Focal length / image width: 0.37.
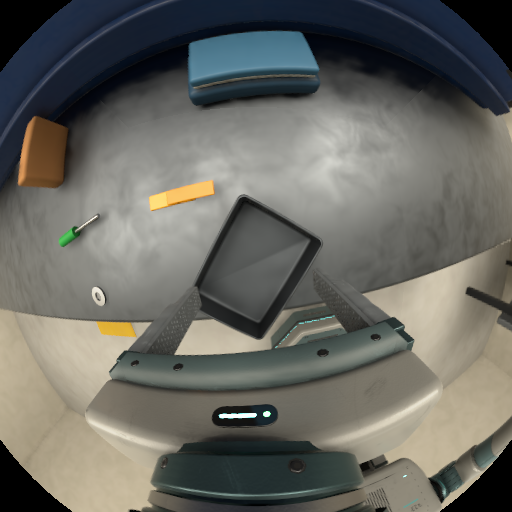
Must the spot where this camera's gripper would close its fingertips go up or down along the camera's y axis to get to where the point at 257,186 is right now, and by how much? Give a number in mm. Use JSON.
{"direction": "up", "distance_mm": 127}

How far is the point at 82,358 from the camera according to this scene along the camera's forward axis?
1282mm

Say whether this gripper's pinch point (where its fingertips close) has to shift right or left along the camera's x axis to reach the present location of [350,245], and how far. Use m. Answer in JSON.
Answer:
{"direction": "right", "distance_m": 0.138}

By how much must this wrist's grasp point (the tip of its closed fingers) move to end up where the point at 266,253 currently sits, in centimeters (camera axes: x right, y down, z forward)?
(1.4, -3.9, 4.5)

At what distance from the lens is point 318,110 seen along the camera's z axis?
215 millimetres

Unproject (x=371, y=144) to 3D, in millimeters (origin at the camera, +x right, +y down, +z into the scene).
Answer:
(181, -175, 223)

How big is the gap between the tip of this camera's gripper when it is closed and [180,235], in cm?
13.1

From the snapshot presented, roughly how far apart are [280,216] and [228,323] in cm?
14.5

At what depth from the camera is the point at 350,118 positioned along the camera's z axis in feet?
0.706

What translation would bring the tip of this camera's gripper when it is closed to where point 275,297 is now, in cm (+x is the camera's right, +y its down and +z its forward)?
(2.8, 2.2, 5.5)

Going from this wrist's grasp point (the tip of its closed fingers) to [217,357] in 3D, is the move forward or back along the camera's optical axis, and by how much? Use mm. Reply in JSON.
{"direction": "back", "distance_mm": 135}

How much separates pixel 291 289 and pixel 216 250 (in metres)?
0.108

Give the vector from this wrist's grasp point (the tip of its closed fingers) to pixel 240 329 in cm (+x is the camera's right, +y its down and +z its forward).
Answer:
(-1.9, 5.8, 2.4)

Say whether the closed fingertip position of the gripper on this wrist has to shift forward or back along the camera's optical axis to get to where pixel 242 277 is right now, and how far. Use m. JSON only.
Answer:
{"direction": "forward", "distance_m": 0.051}

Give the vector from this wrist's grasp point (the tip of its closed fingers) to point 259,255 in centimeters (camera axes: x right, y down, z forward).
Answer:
(0.5, -3.6, 4.5)

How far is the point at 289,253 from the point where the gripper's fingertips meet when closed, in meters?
0.075

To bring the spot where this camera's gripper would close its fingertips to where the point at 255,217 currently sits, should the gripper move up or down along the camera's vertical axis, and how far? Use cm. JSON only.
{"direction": "up", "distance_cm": 8.5}

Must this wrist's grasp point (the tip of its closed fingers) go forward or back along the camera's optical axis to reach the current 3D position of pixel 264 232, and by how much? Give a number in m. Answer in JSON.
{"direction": "forward", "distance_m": 0.040}

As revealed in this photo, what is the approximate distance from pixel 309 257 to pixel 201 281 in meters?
0.148

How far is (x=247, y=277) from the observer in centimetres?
25.6
